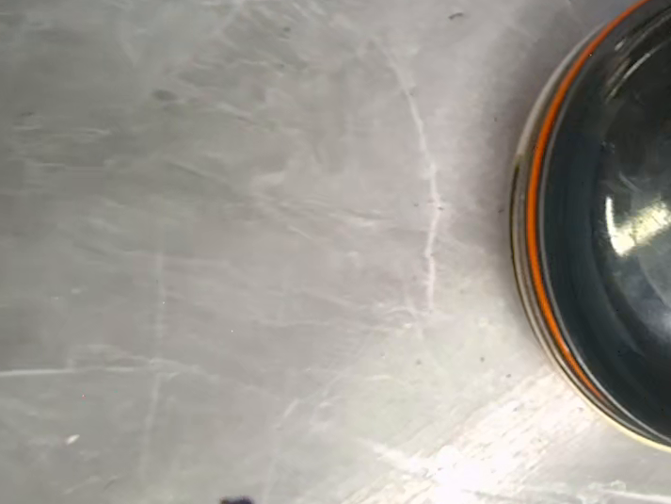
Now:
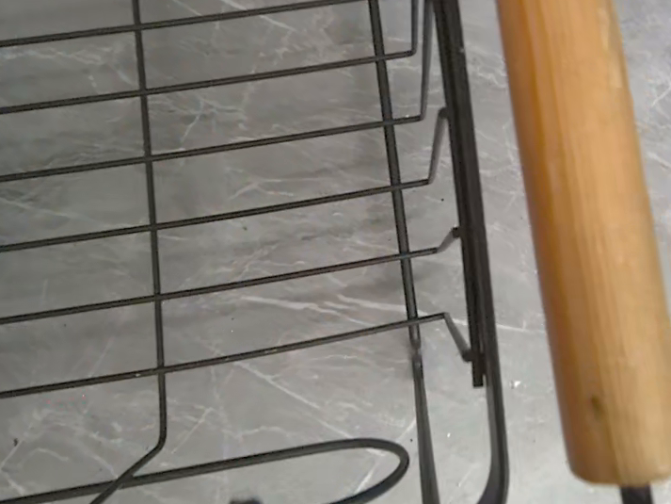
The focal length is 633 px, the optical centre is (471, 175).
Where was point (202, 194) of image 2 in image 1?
out of view
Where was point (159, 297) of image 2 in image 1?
out of view
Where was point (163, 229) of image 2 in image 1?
out of view
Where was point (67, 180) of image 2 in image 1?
out of view
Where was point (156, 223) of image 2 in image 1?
out of view
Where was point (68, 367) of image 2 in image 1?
out of view
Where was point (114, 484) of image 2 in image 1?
out of view
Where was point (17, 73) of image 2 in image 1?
out of view
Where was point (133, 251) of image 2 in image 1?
out of view
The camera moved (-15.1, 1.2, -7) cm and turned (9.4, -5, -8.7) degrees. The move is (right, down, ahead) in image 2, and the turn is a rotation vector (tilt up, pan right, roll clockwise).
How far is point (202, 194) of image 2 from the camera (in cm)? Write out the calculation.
In image 1: out of view, so can't triangulate
Depth by eye ≈ 27.8 cm
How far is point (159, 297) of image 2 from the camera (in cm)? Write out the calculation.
In image 1: out of view, so can't triangulate
Depth by eye ≈ 27.1 cm
